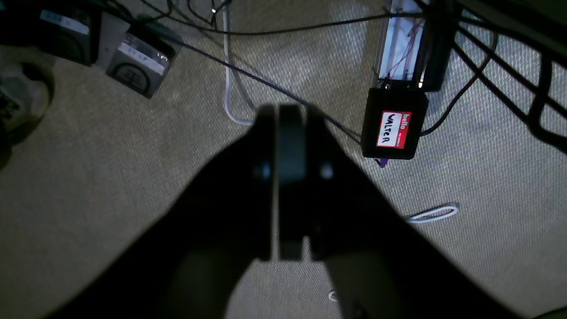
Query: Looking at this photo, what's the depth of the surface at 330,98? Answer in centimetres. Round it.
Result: The surface at 330,98 is at a depth of 65 cm.
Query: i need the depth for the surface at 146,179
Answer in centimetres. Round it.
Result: The surface at 146,179 sits 76 cm from the camera.
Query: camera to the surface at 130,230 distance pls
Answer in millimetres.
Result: Looking through the camera, the surface at 130,230 is about 842 mm away.
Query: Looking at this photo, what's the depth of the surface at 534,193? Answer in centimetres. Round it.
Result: The surface at 534,193 has a depth from the camera of 73 cm.
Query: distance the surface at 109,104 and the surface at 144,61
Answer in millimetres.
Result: The 3D distance between the surface at 109,104 and the surface at 144,61 comes to 129 mm.
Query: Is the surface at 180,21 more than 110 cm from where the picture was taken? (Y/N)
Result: N
